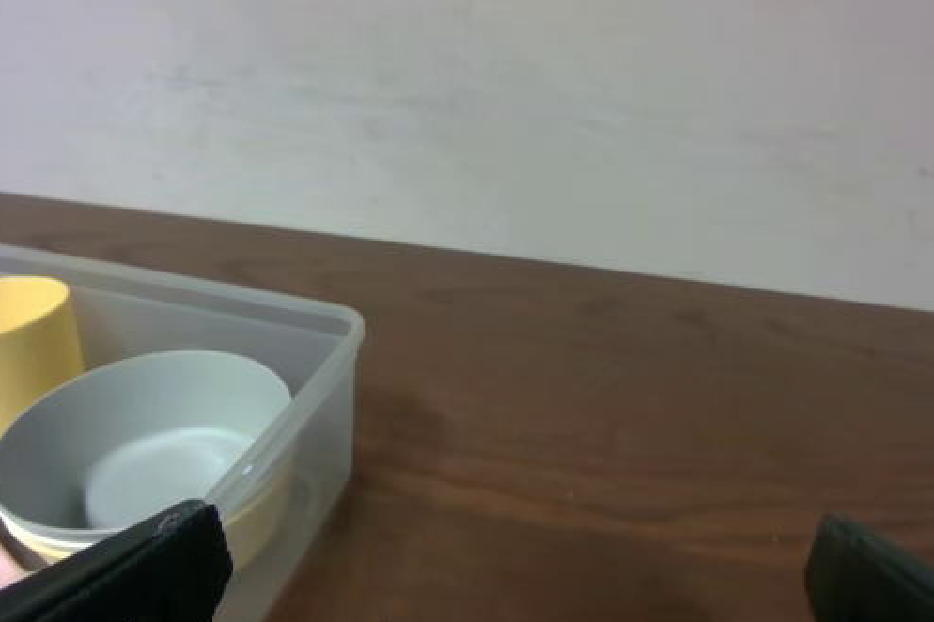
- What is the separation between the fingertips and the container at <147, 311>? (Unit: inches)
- approximately 11.8 in
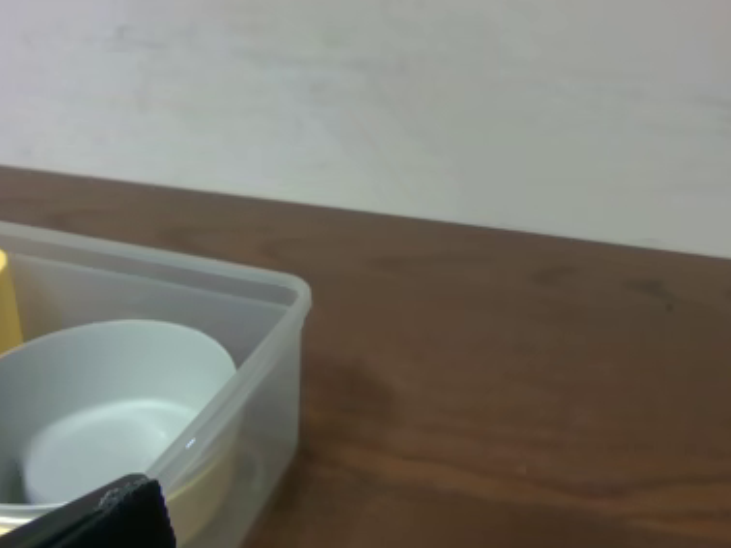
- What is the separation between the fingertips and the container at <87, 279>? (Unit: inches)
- approximately 11.8 in
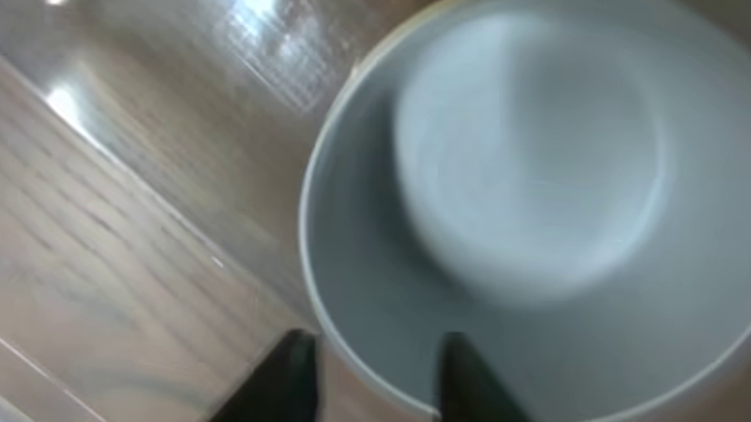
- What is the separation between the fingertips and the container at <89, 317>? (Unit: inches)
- approximately 7.1 in
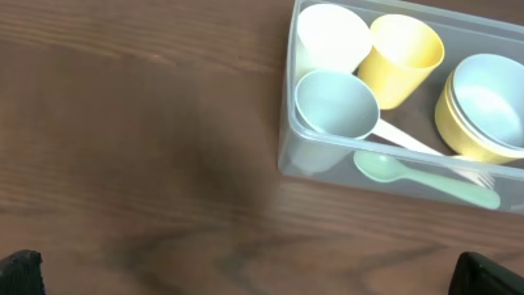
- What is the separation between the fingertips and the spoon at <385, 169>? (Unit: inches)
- approximately 12.5 in
